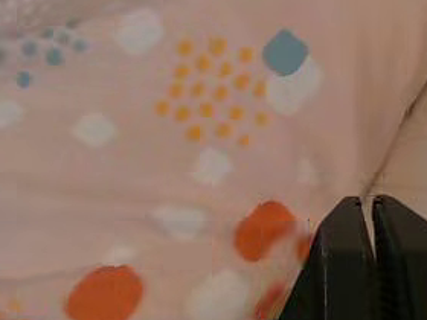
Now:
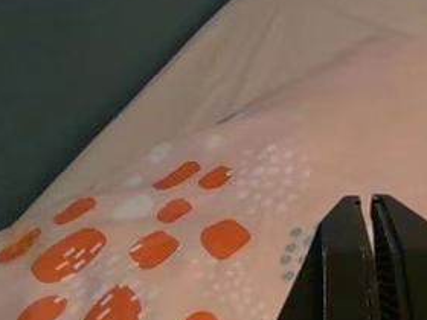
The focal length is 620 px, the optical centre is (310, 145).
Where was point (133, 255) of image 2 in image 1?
out of view
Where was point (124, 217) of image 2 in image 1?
out of view
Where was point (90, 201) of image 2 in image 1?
out of view
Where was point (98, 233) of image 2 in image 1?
out of view
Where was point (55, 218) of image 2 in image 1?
out of view
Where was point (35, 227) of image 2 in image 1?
out of view
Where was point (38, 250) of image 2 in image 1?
out of view
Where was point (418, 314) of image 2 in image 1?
on the gripper
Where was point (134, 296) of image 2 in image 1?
out of view
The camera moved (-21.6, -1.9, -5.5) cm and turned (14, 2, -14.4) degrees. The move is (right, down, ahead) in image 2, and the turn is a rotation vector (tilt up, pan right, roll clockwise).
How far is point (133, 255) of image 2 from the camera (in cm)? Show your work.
In image 1: out of view, so can't triangulate
Depth by eye ≈ 37.8 cm
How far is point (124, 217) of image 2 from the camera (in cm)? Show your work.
In image 1: out of view, so can't triangulate
Depth by eye ≈ 40.8 cm
